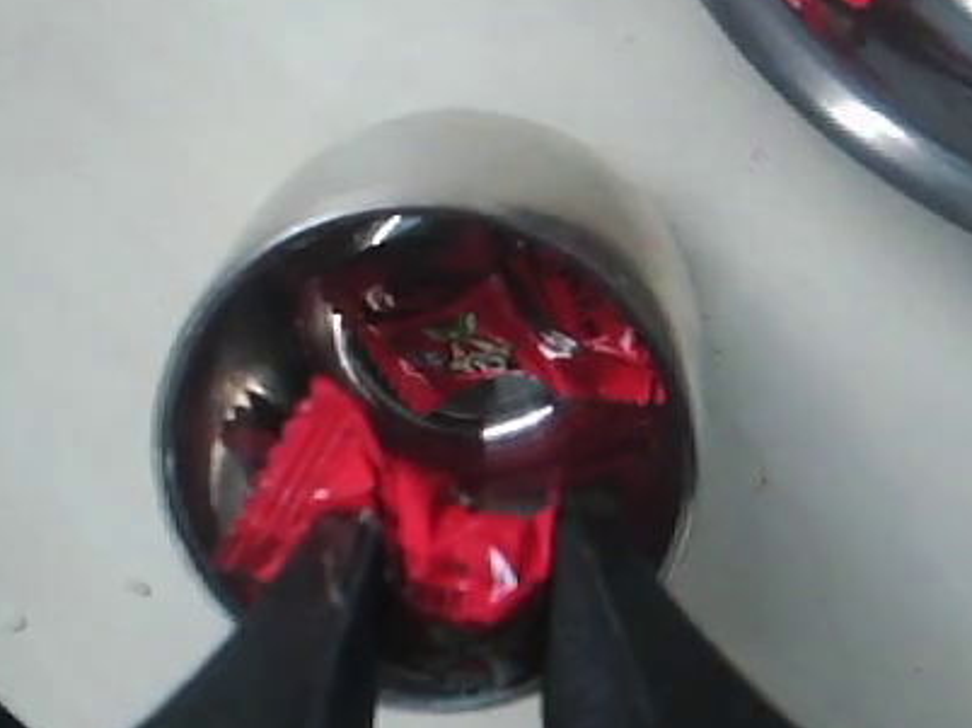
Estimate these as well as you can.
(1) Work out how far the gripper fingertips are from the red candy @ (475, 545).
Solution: 0.8 centimeters.
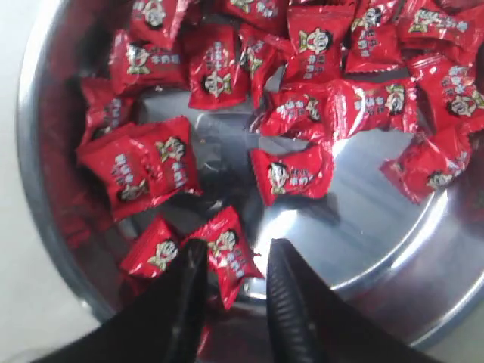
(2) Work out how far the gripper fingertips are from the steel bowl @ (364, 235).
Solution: 10.9 centimeters.
